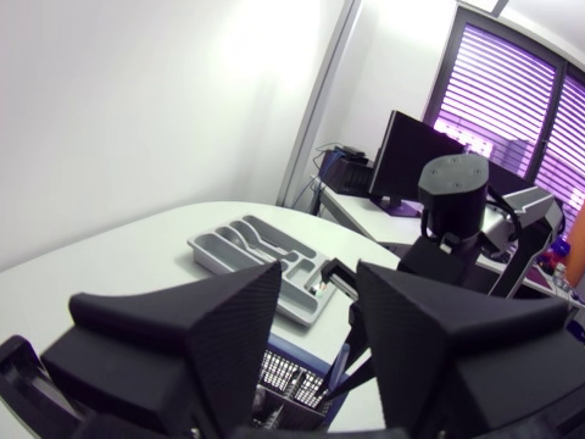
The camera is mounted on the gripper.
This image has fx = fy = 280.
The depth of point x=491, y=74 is one hundred seventy-seven centimetres.
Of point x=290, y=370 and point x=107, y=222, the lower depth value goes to point x=290, y=370.
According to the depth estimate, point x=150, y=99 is sixty-three centimetres from the camera.
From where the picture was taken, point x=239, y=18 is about seventy-three centimetres away.
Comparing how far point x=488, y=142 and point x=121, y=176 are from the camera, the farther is point x=488, y=142.
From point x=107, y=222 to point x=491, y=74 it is two hundred ninety centimetres.
